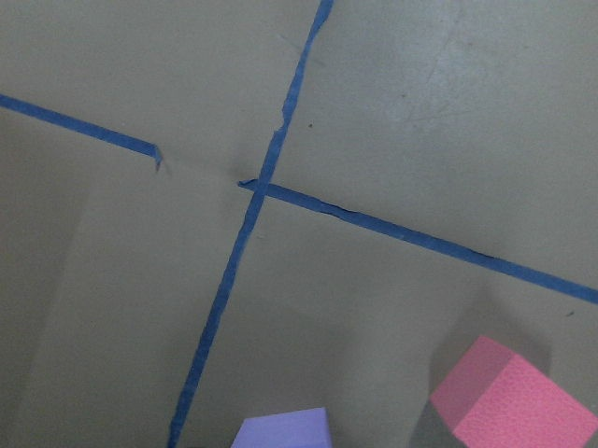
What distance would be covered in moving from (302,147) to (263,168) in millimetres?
34

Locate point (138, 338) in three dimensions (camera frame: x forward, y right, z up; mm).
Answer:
(327, -122, -88)

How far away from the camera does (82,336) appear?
33.0cm

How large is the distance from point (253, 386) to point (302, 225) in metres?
0.124

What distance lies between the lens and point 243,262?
326 millimetres

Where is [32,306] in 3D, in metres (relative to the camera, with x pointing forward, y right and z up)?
(0.335, -0.208, -0.065)

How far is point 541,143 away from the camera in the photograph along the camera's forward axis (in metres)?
0.317

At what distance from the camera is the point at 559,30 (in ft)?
1.058

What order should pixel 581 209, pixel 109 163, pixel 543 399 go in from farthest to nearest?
pixel 109 163 > pixel 581 209 > pixel 543 399

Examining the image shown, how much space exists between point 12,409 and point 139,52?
29.4 centimetres

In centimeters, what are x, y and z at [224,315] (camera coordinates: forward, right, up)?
(32.4, -5.7, -6.9)

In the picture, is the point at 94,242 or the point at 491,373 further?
the point at 94,242

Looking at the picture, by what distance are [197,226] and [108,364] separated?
0.407ft

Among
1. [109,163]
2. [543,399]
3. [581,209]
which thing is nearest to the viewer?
[543,399]

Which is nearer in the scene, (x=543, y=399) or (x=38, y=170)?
(x=543, y=399)

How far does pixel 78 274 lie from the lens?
0.334 m

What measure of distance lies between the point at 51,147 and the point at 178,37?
0.438 feet

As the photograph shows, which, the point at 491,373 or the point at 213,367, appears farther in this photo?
the point at 213,367

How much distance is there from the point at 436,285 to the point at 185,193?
0.658 feet

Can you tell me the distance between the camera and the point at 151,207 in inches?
13.15

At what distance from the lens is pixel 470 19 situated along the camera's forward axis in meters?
0.328

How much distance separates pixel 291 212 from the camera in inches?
12.84

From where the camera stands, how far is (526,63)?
32.2cm
